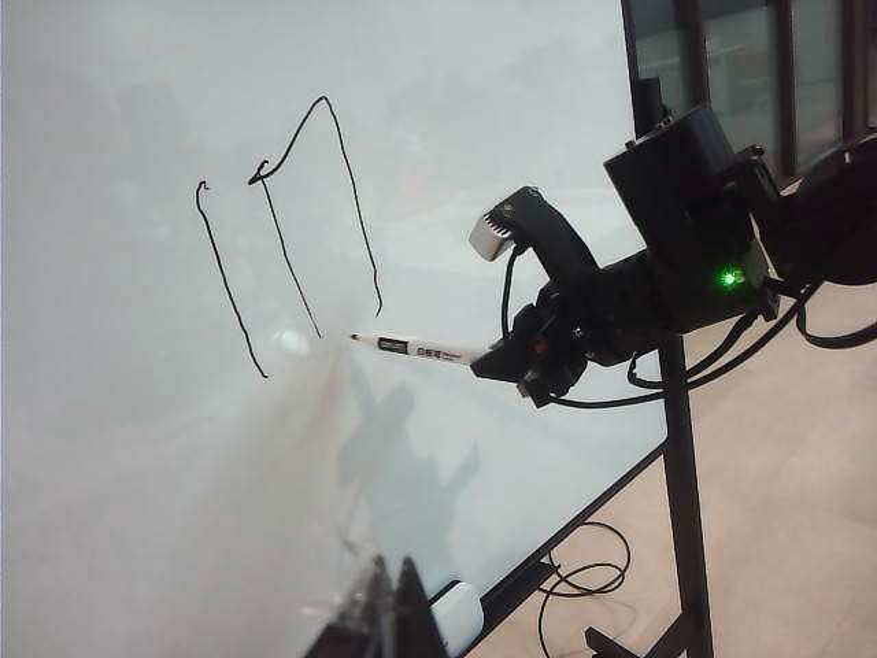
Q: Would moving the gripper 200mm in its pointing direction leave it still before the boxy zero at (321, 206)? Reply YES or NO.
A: YES
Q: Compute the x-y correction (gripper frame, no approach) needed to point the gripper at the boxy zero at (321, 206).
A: 98mm left, then 74mm down
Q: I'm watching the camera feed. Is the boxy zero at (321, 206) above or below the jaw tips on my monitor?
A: above
